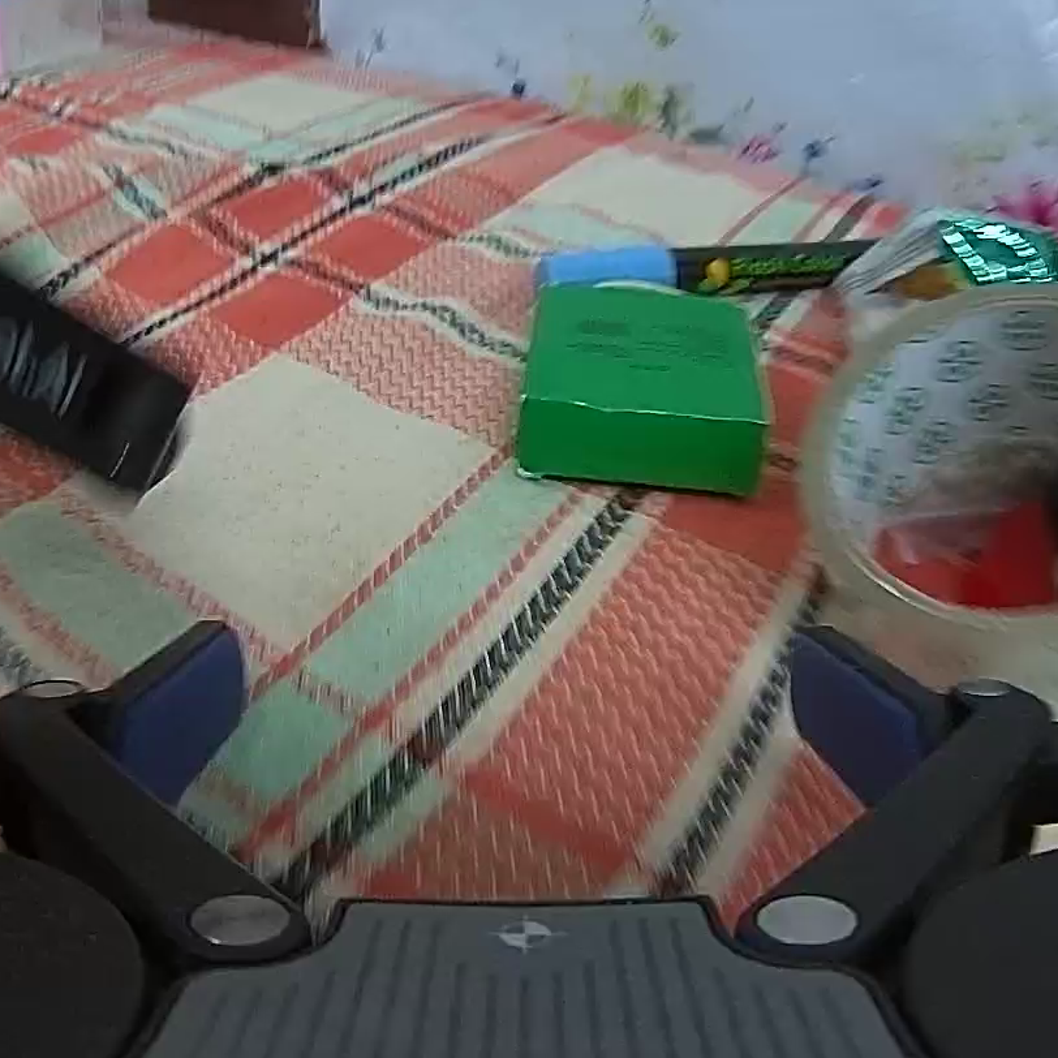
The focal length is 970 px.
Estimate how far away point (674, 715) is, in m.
0.196
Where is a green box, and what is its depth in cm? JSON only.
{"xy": [639, 388], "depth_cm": 24.4}
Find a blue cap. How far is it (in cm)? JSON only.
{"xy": [639, 259], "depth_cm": 31.2}
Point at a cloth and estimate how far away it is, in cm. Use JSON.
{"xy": [516, 689], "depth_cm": 20.0}
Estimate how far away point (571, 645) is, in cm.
21.0
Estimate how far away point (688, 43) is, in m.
0.416
